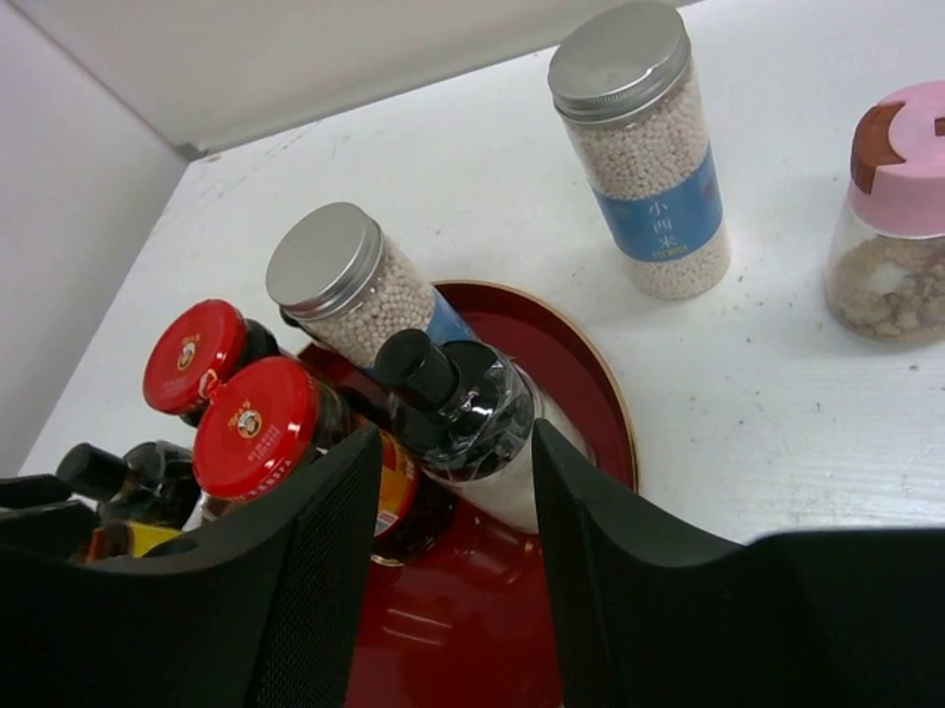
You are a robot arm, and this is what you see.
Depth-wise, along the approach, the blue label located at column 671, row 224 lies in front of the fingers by 152 mm.
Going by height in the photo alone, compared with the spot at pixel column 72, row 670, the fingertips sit higher.
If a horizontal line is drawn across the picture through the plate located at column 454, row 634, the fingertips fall above it.
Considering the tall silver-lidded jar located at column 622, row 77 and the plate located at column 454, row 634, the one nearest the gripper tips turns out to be the tall silver-lidded jar.
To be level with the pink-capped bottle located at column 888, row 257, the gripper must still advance 100 mm.
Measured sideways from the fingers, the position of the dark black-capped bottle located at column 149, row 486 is 166 mm left.
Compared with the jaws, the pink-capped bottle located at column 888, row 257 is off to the right.
